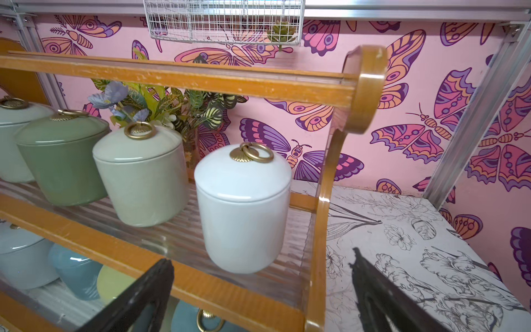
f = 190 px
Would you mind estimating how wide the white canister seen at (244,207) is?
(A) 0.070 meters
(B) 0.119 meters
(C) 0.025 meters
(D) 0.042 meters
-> A
